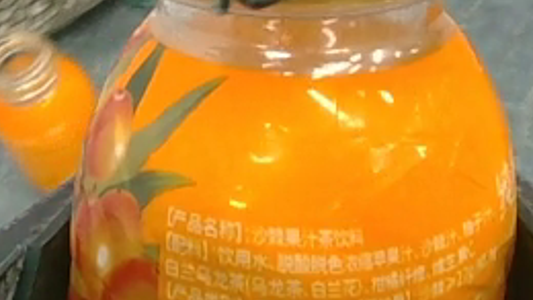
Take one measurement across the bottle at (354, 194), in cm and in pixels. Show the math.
Actual size: about 5.5 cm
Edges: (79, 179), (513, 204)
Size in the image = sqrt((513 - 79)^2 + (204 - 179)^2) = 435 px
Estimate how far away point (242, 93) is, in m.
0.091
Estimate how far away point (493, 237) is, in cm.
10.0
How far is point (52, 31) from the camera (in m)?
0.584
